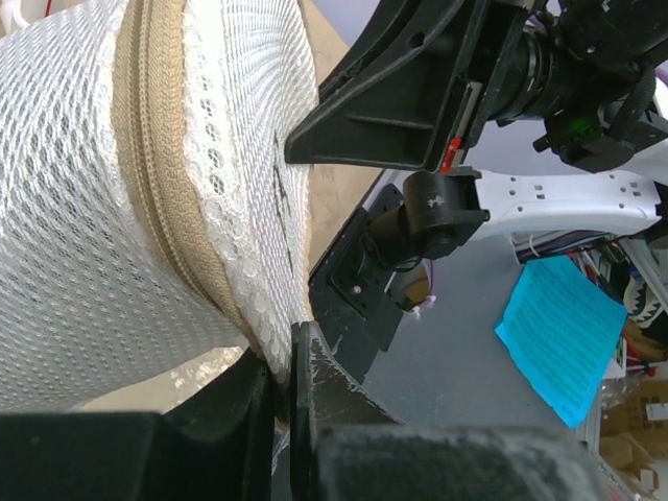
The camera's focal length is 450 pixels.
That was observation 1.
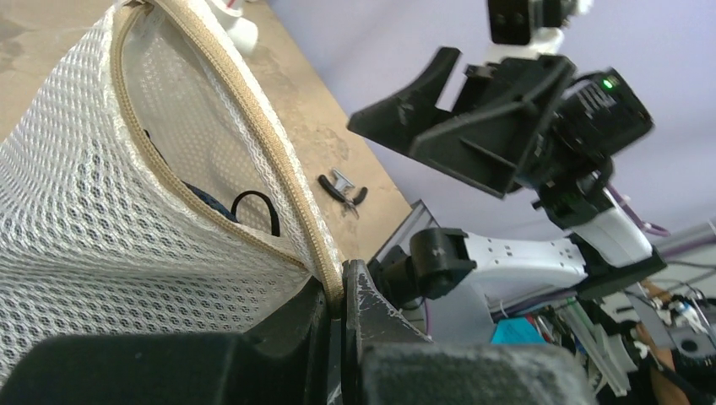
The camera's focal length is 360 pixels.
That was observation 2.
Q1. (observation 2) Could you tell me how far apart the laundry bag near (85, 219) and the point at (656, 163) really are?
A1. Roughly 77.1 cm

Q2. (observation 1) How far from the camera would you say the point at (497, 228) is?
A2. Roughly 46.7 cm

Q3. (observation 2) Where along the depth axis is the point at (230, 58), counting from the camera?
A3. Roughly 9.2 cm

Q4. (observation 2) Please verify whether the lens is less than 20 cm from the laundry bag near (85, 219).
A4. Yes

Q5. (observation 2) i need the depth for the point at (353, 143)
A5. Roughly 74.7 cm

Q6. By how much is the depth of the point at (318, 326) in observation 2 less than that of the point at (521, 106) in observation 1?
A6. 18.7 cm

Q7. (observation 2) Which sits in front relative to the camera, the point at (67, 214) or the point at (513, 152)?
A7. The point at (67, 214)

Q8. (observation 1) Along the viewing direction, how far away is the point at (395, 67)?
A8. Roughly 21.1 cm

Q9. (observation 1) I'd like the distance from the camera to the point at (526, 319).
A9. Roughly 73.8 cm

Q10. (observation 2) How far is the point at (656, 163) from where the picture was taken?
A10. Roughly 60.9 cm

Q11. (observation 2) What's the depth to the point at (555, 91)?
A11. Roughly 23.7 cm

